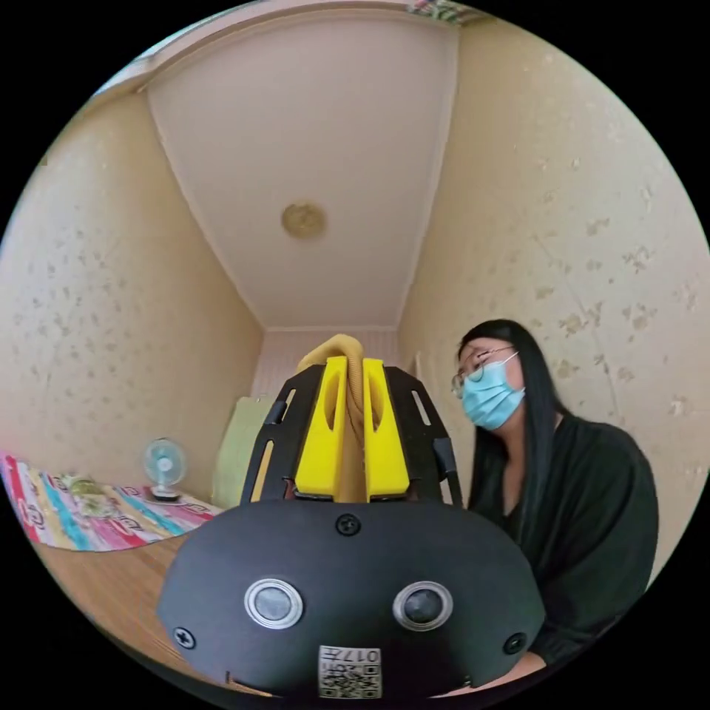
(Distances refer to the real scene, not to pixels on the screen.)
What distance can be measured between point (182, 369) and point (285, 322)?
5.932ft

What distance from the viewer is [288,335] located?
10.693 ft

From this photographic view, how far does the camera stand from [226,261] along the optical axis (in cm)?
200.2

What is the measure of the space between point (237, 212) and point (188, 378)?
1692 millimetres

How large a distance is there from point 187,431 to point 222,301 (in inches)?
61.19

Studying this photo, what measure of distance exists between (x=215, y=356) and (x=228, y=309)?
2.059 ft

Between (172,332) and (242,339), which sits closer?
(172,332)

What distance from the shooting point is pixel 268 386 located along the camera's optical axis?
111.83 inches

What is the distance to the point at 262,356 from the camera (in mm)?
3052

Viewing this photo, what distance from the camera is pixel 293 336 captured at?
3257 millimetres

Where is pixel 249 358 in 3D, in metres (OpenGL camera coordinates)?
(-1.599, 0.048, -2.804)

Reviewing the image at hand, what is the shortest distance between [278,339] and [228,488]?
2256mm

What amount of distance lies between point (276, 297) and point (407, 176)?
7.026ft

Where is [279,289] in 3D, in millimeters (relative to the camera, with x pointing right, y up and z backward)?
(-1031, 932, -2505)

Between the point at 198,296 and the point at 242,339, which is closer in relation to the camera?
the point at 198,296

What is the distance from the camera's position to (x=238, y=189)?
1269 millimetres

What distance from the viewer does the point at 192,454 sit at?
161.6cm

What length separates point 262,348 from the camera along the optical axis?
312.1 cm

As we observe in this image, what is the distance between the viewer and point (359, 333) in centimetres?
328.3

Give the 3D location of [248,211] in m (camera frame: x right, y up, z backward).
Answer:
(-1.037, 1.408, -1.492)
